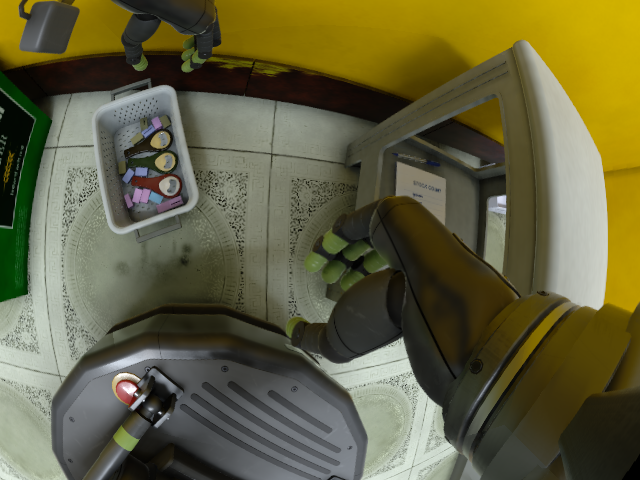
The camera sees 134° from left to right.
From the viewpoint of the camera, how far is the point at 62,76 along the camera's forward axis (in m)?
0.303

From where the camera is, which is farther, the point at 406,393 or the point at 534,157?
the point at 406,393

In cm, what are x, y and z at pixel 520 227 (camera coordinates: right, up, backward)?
(19.2, 1.2, -21.3)

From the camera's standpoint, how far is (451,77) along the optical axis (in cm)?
42.8

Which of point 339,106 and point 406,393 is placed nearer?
point 339,106

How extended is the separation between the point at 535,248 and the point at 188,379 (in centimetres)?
38.4

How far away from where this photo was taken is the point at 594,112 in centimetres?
37.0

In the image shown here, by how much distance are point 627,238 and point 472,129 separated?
0.868m

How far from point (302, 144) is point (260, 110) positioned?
123mm

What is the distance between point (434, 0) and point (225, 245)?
0.552 m

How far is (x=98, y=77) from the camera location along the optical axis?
35.3 centimetres

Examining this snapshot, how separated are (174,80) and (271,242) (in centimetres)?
40.0

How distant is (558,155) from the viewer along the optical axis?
0.598ft

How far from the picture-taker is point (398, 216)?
4.61 inches

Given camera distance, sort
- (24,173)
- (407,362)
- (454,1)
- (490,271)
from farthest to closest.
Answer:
(407,362)
(24,173)
(454,1)
(490,271)

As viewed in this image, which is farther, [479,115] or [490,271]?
[479,115]

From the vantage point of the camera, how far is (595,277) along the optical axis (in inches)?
9.86

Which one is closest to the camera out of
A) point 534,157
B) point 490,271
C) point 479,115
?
point 490,271

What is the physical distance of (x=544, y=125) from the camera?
184 mm

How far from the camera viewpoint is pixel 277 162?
56.1 centimetres

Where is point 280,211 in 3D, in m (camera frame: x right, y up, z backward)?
(-0.082, 0.059, -0.562)

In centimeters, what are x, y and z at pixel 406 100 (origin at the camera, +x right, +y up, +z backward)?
(19.4, 31.2, -53.7)

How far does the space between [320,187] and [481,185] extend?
43.6 cm
